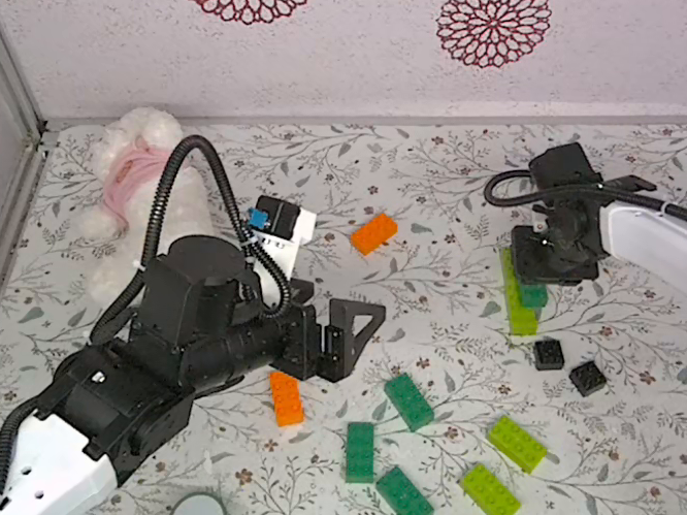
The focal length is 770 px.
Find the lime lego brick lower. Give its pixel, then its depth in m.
(494, 496), 0.848 m
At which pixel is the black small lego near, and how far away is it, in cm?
(588, 379), 93.5 cm
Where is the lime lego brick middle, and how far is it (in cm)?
(511, 440), 89.0 cm
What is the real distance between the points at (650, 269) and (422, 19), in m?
0.589
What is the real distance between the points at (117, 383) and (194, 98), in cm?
77.6
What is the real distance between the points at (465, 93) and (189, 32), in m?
0.445
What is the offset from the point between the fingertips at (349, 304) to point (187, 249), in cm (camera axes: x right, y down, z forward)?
-11.7, -6.4, -16.4
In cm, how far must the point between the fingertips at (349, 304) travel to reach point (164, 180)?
25.5
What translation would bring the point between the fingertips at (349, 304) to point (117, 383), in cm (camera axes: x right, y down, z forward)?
-15.6, 2.5, -20.4
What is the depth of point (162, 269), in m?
0.537
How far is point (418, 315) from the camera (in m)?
1.015
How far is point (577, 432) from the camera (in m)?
0.914
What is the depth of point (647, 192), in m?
0.739
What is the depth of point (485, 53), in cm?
119.0
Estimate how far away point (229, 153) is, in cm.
120.6
